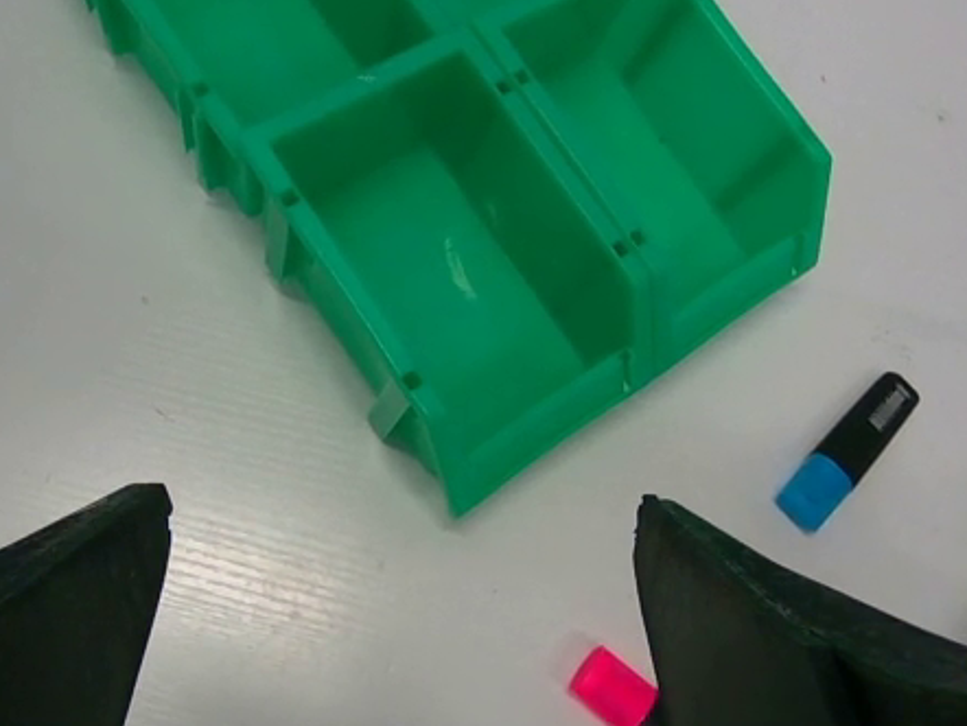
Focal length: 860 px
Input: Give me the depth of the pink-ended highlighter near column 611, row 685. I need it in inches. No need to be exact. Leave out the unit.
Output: 15
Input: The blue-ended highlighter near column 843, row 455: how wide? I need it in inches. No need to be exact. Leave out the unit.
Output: 1
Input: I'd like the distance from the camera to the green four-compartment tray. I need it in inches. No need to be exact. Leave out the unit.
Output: 15
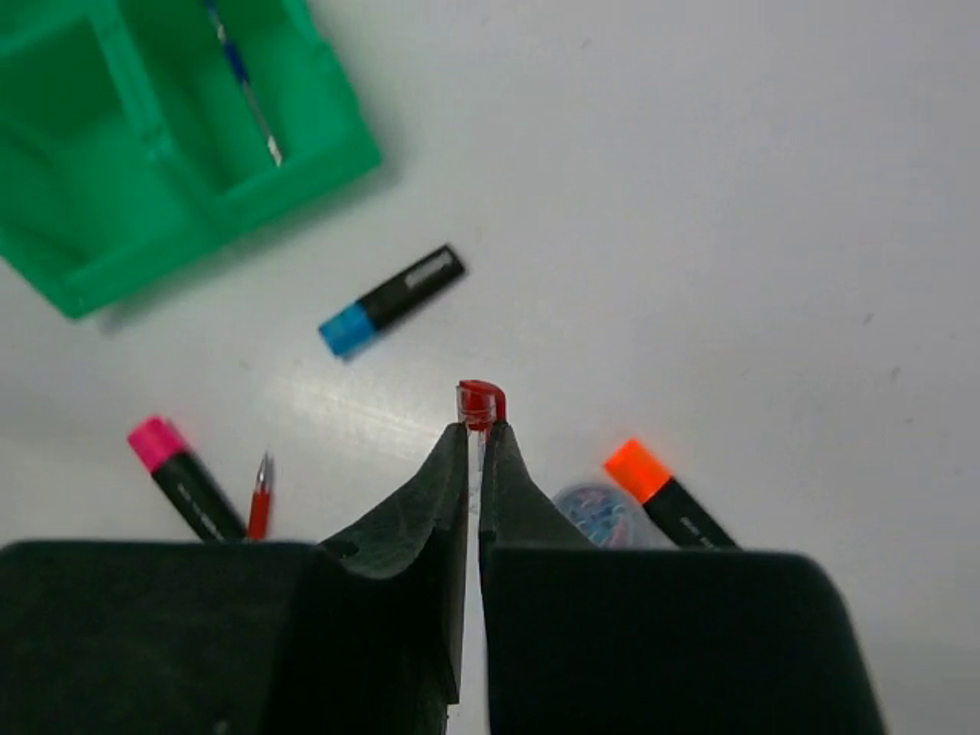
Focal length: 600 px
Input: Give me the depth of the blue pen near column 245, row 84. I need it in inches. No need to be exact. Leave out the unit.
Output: 17
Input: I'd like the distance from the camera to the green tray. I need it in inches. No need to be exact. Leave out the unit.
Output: 16
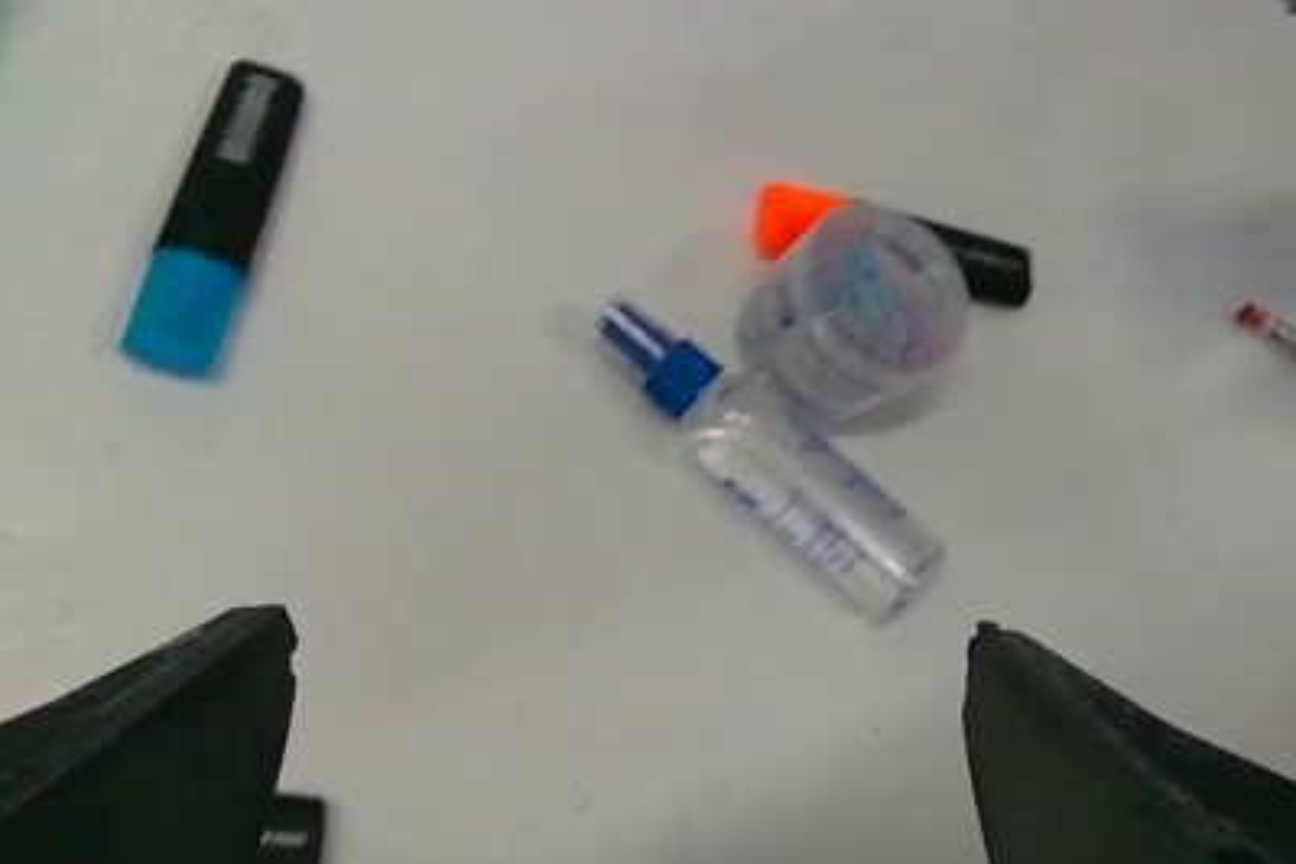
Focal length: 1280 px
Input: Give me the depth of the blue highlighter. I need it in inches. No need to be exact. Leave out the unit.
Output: 15
